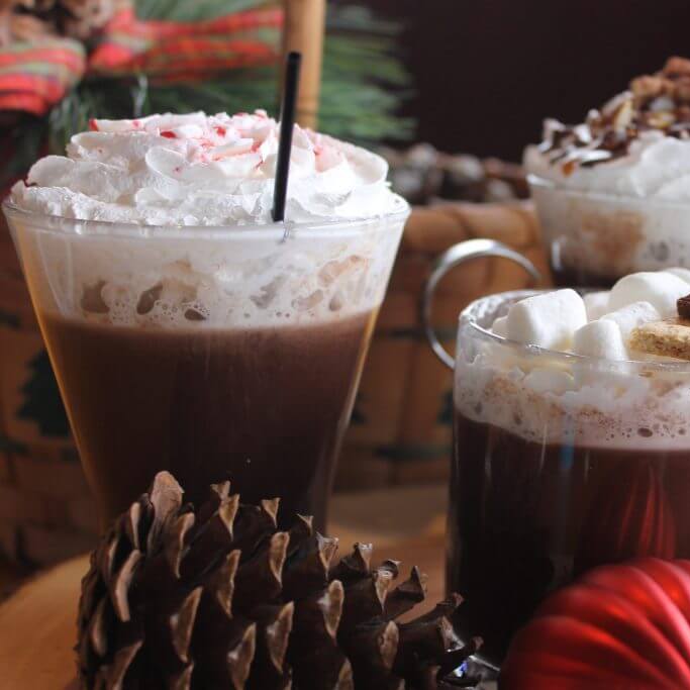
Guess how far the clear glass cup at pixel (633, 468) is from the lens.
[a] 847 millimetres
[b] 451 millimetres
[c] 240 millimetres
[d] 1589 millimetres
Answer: b
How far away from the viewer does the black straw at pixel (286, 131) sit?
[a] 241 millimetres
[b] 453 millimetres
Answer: b
